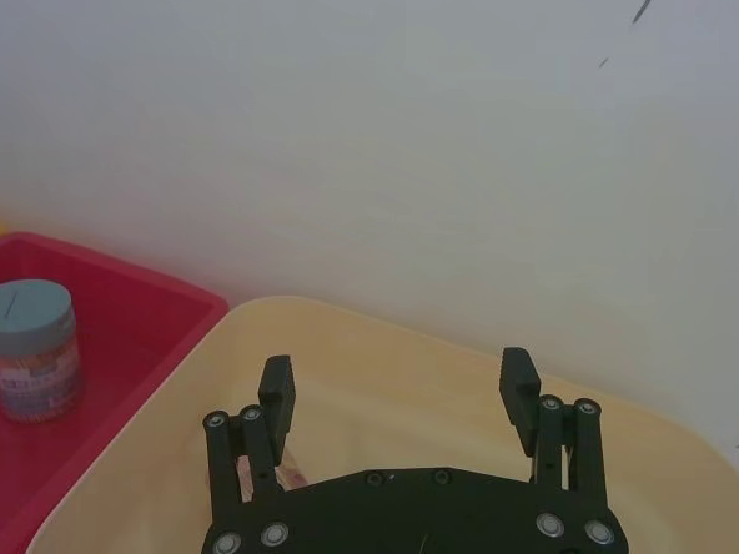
> The surface at (310, 11) and the surface at (619, 58): distance?
Around 0.173 meters, point to point.
> What's the length of the vector from the cream tray at (413, 393) to the surface at (586, 549)?
They're about 0.273 meters apart.
> The surface at (112, 15) — depth?
Depth: 0.314 meters.
> Estimate the camera's range to the cream tray at (413, 393).
It's 0.369 meters away.
> Give the depth of the surface at (276, 252) relative to the camera.
Roughly 0.374 meters.
